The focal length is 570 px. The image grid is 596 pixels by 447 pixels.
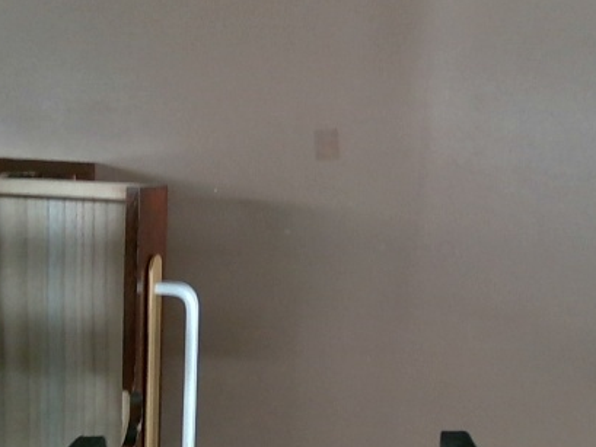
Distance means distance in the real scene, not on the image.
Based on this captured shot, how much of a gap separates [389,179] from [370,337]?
16.1 centimetres

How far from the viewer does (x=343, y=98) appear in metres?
0.550

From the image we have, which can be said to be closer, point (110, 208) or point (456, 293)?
point (110, 208)

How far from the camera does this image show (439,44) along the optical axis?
54.2cm

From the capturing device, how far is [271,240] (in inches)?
22.36

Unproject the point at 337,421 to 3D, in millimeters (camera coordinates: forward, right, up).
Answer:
(587, 41, -208)

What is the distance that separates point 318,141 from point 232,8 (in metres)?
0.151

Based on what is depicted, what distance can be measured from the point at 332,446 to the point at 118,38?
46.6 cm

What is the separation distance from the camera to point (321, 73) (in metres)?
0.548

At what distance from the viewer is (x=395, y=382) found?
0.580 meters

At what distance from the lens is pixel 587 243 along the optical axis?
21.93 inches

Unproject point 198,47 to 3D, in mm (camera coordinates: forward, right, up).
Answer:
(550, -95, 170)

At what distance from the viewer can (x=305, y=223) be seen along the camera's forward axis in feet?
1.852

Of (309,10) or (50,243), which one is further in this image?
(309,10)

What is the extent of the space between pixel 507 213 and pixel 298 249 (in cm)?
21.2

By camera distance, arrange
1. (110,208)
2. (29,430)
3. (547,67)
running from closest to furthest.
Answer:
(110,208) → (29,430) → (547,67)

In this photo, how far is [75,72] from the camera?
557mm
